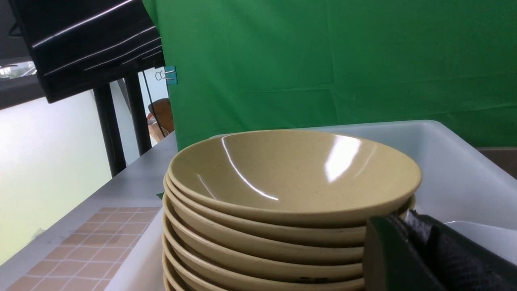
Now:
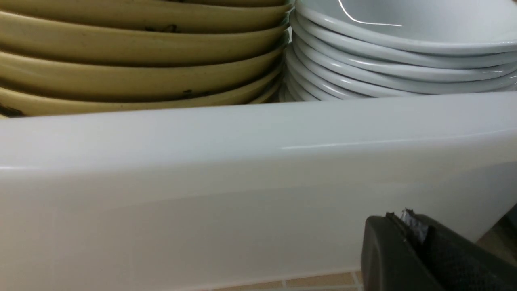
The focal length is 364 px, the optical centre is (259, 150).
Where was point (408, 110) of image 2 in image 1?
out of view
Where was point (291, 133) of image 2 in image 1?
out of view
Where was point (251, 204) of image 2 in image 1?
out of view
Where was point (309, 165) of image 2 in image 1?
out of view
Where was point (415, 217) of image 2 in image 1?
on the gripper
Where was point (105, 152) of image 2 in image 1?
out of view
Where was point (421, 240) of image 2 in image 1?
on the gripper
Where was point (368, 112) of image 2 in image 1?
out of view
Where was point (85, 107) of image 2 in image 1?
out of view
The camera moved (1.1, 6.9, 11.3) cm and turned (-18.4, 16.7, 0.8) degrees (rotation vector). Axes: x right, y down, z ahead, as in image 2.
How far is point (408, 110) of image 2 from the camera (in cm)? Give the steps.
Same point in image 1: out of view, so can't triangulate
Estimated depth ≈ 15.5 cm
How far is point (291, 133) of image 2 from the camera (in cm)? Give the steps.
Same point in image 1: out of view, so can't triangulate
Estimated depth ≈ 14.3 cm
